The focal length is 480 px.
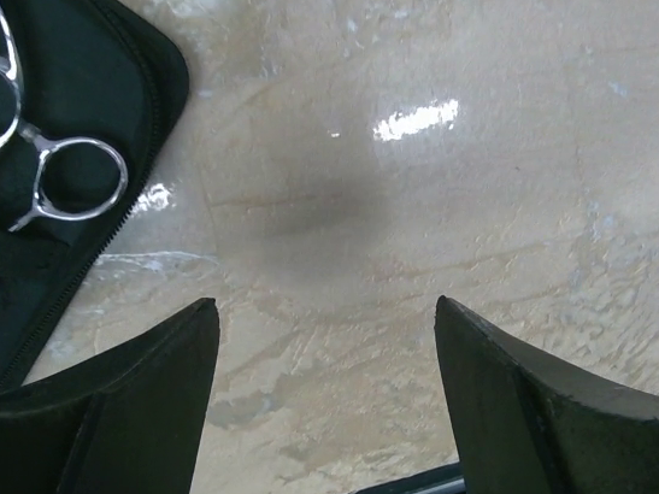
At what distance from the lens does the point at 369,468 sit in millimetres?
244

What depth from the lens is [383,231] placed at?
0.183 meters

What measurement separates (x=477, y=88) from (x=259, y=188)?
0.272 ft

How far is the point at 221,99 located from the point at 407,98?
0.062 metres

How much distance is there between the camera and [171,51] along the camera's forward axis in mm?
141

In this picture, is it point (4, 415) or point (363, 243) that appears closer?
point (4, 415)

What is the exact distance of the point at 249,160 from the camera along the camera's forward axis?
0.539ft

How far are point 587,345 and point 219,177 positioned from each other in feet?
0.608

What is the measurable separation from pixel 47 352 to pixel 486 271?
0.596 ft

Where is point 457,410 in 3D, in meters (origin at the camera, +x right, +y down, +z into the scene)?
(0.033, 0.043, 0.122)

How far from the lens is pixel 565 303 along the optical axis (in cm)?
21.0

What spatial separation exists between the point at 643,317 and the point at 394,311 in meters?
0.122

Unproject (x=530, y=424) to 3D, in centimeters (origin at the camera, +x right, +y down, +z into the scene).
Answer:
(3.4, 3.0, 7.8)

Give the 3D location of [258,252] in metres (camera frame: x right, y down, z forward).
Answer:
(-0.027, 0.002, 0.181)

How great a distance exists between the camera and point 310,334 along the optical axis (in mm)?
201

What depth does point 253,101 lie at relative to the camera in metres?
0.155

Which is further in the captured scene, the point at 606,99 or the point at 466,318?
the point at 606,99

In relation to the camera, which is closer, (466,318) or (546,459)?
(546,459)

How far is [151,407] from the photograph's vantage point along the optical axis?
0.305 ft

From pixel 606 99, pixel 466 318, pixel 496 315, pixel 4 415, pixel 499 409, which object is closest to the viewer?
pixel 4 415

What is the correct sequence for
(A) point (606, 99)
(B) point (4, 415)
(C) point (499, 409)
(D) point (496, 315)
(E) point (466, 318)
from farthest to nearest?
(D) point (496, 315) → (A) point (606, 99) → (E) point (466, 318) → (C) point (499, 409) → (B) point (4, 415)

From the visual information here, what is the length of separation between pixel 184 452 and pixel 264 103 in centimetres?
10.7

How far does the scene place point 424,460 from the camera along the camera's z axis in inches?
9.72
